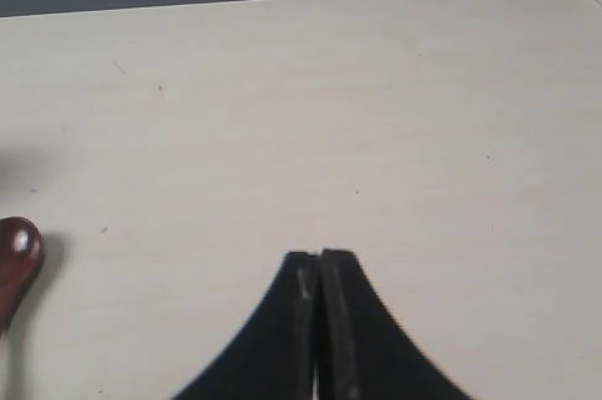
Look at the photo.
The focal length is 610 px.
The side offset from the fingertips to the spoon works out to 17.6 cm left.
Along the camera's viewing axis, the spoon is 34.5 cm out.
